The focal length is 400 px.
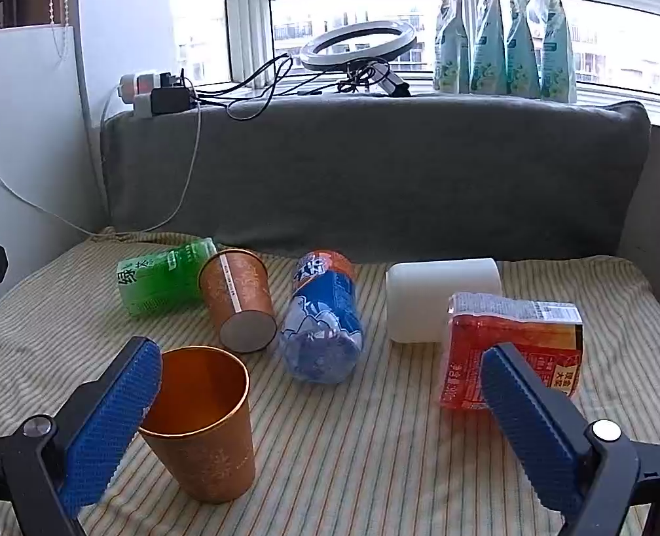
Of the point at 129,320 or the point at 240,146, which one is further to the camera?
the point at 240,146

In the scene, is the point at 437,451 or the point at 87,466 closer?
the point at 87,466

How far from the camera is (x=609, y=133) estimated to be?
0.42 metres

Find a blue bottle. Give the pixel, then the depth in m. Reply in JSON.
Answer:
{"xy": [323, 325], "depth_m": 0.306}

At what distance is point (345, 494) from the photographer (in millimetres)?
235

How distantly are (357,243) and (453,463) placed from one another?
1.215 ft

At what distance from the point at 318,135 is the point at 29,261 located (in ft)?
1.73

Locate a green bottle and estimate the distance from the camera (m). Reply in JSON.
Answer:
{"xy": [162, 276], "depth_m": 0.421}

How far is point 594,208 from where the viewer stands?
1.531 feet

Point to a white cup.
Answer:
(440, 299)

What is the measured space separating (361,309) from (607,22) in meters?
1.33

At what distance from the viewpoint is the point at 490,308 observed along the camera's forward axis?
263mm

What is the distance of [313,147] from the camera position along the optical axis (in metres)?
0.53

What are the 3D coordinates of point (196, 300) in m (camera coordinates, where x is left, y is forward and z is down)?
(0.158, 0.461, 0.040)

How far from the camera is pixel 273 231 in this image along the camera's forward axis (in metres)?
0.59

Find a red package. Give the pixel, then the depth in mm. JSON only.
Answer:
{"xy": [523, 337], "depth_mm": 246}

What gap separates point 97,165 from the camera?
67.1 centimetres

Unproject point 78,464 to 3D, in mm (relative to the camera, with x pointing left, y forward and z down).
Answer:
(50, 62, 41)

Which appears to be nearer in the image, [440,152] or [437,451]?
[437,451]

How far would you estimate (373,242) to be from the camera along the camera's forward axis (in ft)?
1.86

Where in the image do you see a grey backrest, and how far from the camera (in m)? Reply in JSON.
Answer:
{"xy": [375, 171], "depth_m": 0.523}
